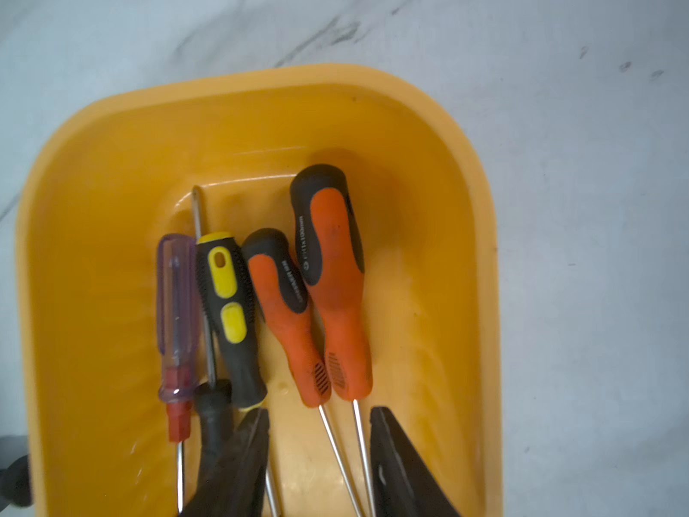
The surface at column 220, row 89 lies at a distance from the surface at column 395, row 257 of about 0.10 m.
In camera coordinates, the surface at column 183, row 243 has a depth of 0.14 m.
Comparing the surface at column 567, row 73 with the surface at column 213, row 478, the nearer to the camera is the surface at column 213, row 478.
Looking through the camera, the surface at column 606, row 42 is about 0.14 m away.
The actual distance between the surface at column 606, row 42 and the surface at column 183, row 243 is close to 0.22 m.
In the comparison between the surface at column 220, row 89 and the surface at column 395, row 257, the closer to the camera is the surface at column 220, row 89.
